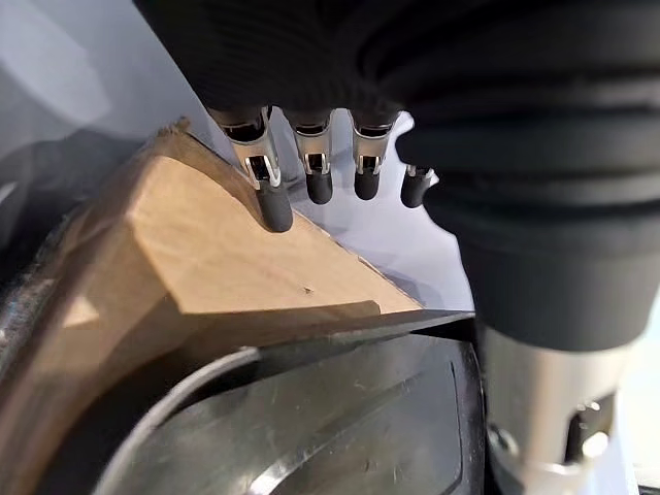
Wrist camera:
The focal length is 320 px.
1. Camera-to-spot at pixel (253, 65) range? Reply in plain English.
Looks like 71 mm.
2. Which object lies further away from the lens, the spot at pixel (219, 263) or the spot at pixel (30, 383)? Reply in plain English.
The spot at pixel (219, 263) is further away.
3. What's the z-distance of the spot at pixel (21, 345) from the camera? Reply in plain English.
Maybe 80 mm.
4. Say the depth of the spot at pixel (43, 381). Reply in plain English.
It's roughly 71 mm from the lens.
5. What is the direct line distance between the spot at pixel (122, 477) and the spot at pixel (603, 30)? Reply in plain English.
They're about 115 mm apart.
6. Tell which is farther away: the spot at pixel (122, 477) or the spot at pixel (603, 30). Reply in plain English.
The spot at pixel (122, 477) is farther.
